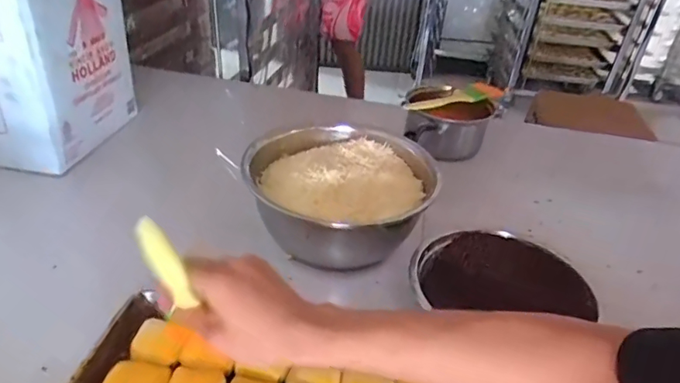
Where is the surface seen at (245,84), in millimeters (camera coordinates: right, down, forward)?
(-213, -241, 1117)

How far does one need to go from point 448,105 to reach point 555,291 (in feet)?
1.277

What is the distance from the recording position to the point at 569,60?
2406 millimetres

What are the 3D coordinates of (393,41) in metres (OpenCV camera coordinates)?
(0.274, -0.775, 2.570)

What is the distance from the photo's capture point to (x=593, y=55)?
2.391 metres

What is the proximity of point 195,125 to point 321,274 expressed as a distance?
71.2cm

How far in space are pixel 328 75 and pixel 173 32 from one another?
1160 mm

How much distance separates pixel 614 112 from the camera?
53.96 inches

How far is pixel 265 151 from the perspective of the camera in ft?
2.331

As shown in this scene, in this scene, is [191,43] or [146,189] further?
[191,43]

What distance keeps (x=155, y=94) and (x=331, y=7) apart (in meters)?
0.812

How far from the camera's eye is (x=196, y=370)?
46.5 cm

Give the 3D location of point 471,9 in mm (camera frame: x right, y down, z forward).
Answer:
(639, -884, 2418)

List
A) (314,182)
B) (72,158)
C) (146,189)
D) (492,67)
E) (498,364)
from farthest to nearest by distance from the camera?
(492,67) → (146,189) → (72,158) → (314,182) → (498,364)

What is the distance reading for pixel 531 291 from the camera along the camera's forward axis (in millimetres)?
623

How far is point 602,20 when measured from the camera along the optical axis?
2288 mm

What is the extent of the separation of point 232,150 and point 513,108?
160.2cm

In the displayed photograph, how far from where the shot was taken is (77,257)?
81.4 centimetres

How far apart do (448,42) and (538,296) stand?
2.349m

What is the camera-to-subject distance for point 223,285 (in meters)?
0.378

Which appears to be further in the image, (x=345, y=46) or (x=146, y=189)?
(x=345, y=46)

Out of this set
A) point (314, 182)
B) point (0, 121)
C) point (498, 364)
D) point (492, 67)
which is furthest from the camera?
point (492, 67)

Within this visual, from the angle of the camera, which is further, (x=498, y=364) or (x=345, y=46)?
(x=345, y=46)
